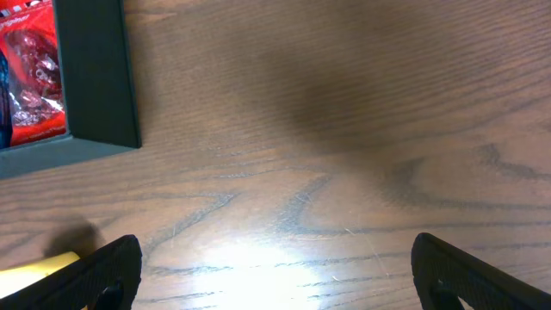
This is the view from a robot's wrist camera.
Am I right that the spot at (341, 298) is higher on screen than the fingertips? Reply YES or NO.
NO

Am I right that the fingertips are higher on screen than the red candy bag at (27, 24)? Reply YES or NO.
NO

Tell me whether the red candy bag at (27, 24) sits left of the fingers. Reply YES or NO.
YES

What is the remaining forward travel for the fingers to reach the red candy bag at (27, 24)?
18.7 cm

